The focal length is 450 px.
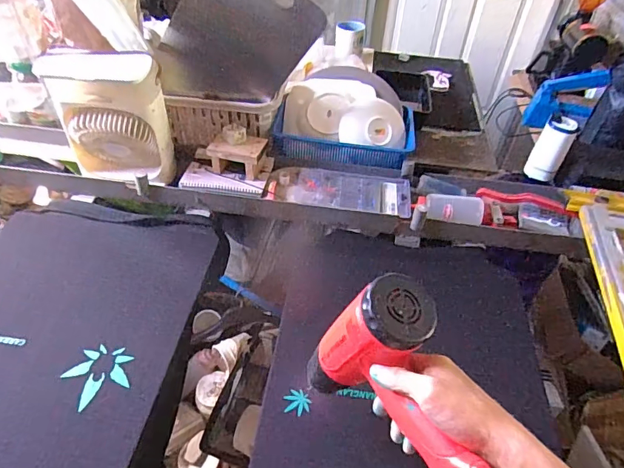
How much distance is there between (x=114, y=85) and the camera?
84.2 cm

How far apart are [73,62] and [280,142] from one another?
454 mm

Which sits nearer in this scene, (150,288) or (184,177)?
(150,288)

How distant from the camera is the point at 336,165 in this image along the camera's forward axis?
1013mm

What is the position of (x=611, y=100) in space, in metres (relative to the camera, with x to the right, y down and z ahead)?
(0.698, -0.312, 1.041)

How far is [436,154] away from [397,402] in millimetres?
773

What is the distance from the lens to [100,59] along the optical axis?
0.838 m

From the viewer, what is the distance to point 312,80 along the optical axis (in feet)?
3.546

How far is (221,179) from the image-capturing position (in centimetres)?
95.1

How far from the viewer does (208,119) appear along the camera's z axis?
0.980m

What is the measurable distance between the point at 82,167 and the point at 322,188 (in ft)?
1.761

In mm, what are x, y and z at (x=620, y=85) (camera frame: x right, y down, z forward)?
(703, -337, 1016)

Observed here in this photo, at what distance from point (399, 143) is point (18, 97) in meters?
0.922

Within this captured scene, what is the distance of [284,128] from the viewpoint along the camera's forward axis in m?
1.075

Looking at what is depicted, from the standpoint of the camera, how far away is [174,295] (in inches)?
28.62

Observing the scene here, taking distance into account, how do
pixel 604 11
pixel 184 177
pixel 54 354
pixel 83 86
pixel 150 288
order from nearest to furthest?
pixel 54 354 < pixel 150 288 < pixel 83 86 < pixel 184 177 < pixel 604 11

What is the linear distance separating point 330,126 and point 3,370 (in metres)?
0.745

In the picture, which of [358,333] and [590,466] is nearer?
[358,333]

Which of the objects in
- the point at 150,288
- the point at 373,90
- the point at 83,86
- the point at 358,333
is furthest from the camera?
the point at 373,90

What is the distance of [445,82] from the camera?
4.454ft

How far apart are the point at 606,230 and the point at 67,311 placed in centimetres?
93.3

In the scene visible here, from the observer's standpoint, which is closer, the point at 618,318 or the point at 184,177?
the point at 618,318

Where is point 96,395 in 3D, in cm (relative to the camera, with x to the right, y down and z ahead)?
(-30.5, 22.9, 63.2)
